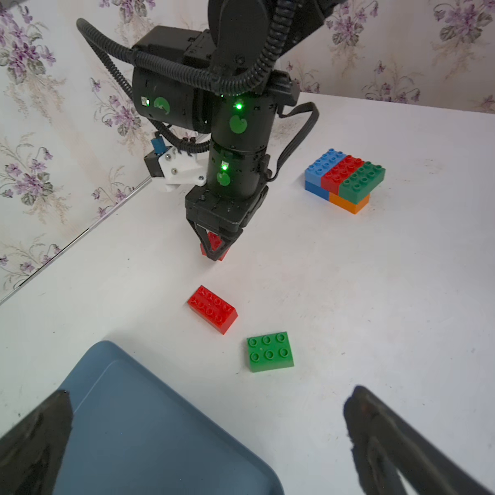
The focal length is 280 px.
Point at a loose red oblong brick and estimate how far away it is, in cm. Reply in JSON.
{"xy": [212, 309], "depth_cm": 36.5}
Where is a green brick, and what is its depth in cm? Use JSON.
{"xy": [270, 351], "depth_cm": 31.2}
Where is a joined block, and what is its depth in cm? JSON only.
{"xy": [342, 174], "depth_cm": 42.1}
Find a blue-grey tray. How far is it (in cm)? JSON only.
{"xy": [145, 428], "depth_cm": 31.8}
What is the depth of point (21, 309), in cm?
50.3
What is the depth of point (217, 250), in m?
0.349
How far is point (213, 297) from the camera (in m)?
0.380
